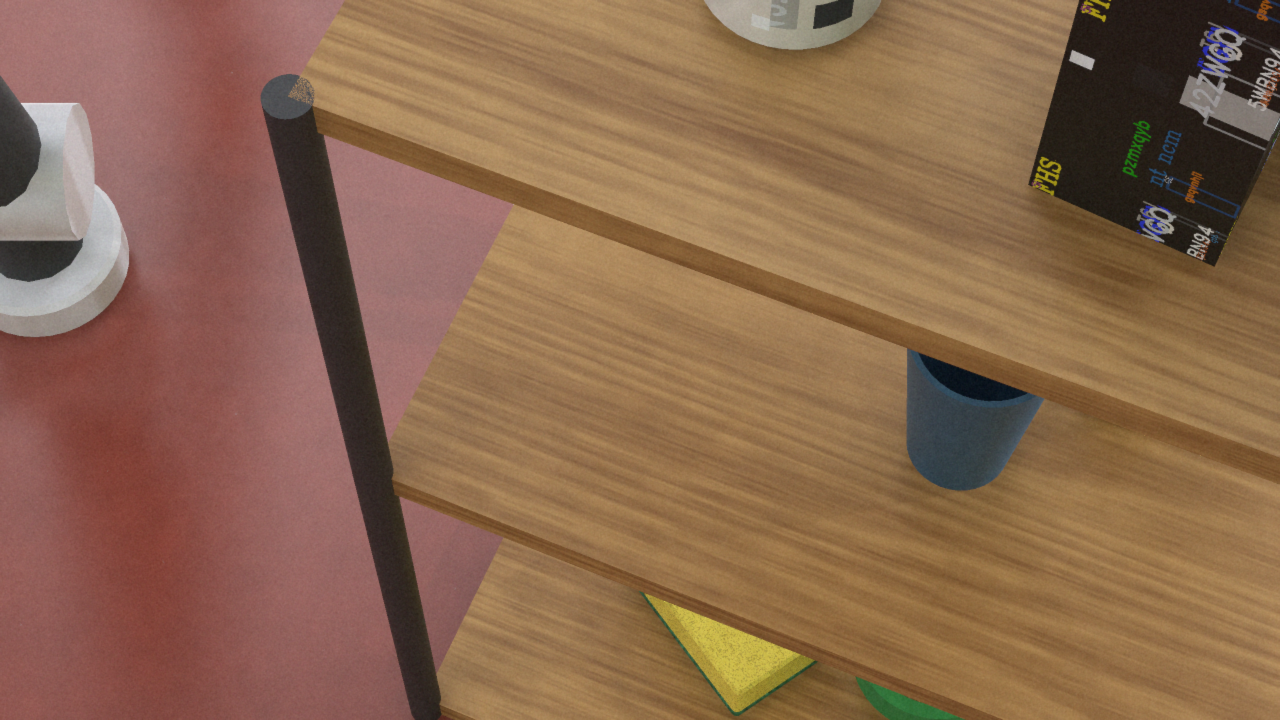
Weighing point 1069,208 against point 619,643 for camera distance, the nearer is point 1069,208.
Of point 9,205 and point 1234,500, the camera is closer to point 1234,500.
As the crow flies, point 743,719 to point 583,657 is 0.1 m.
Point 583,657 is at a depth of 1.4 m.
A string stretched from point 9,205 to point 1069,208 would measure 0.8 m.
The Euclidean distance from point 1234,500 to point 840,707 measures 0.3 m.
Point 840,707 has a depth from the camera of 1.4 m.
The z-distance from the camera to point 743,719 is 1.4 m.
